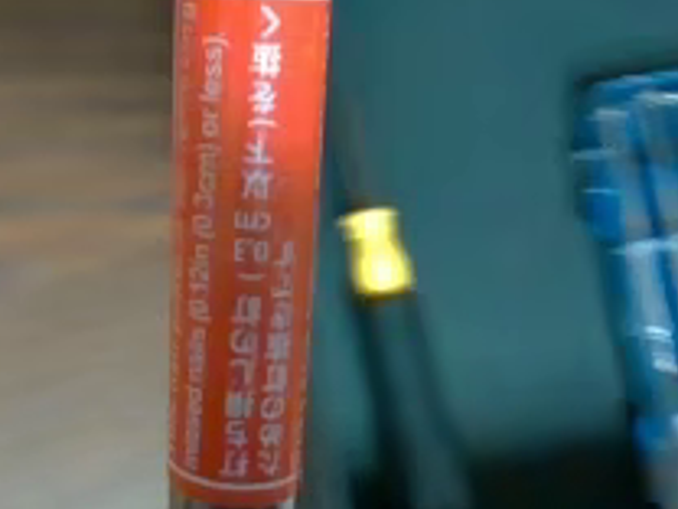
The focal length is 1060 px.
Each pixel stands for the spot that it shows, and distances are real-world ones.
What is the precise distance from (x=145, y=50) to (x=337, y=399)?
0.10 metres

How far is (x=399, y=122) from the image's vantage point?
295 millimetres

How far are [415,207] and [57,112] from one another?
3.88 inches

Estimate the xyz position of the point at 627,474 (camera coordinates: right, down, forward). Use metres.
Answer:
(0.079, 0.061, 0.299)

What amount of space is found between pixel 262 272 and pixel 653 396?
9.70 inches

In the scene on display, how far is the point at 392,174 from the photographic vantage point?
0.961ft

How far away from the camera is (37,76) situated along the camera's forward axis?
272mm

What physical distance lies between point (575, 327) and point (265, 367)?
23.9 cm

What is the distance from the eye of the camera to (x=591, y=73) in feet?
1.02

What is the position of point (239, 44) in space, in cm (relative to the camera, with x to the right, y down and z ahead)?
(-0.7, -1.3, 6.9)

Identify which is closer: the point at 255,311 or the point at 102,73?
the point at 255,311

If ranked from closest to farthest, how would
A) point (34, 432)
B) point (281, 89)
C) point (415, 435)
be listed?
point (281, 89)
point (34, 432)
point (415, 435)

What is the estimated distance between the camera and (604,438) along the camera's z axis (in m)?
0.30

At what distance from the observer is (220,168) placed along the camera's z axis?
70 mm

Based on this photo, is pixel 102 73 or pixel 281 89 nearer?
pixel 281 89

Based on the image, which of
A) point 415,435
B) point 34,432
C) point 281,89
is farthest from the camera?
point 415,435

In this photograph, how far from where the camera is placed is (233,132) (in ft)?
0.23

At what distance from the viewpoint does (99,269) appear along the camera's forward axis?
271mm

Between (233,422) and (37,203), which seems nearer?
(233,422)

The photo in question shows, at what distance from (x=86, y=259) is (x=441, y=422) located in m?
0.10

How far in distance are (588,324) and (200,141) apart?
9.67 inches

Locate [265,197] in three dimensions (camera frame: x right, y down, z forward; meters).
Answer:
(-0.005, -0.004, 0.071)

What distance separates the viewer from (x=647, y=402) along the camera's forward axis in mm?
298
